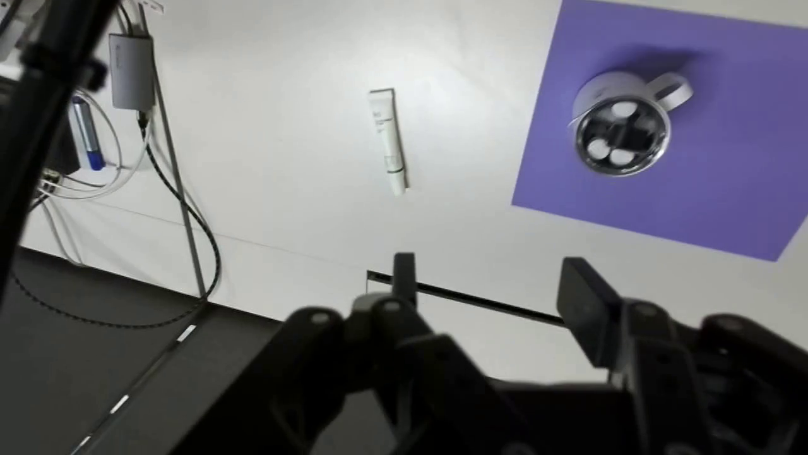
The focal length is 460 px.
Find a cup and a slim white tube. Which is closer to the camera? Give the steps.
Cup: pixel (596, 95), depth ≈ 46.1 cm
Slim white tube: pixel (388, 135), depth ≈ 61.3 cm
Comparison: 46.1 < 61.3
Closer: cup
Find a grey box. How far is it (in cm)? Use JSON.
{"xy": [131, 72], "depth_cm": 66.7}
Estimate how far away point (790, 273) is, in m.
0.58
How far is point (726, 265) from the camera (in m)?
0.60
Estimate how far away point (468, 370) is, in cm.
9.1
